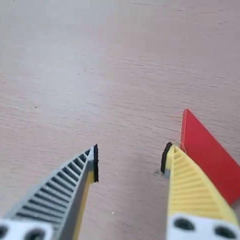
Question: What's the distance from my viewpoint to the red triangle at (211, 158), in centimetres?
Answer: Roughly 16.6 cm.

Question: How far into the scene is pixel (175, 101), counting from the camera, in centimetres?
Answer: Roughly 18.2 cm from the viewpoint.

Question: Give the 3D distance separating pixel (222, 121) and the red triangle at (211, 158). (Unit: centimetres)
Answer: Somewhere around 3.0 cm.

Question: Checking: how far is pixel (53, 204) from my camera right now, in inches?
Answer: Maybe 3.3 in.

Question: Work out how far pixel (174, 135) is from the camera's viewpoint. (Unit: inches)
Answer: Maybe 6.8 in.

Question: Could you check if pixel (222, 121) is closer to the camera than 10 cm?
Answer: no

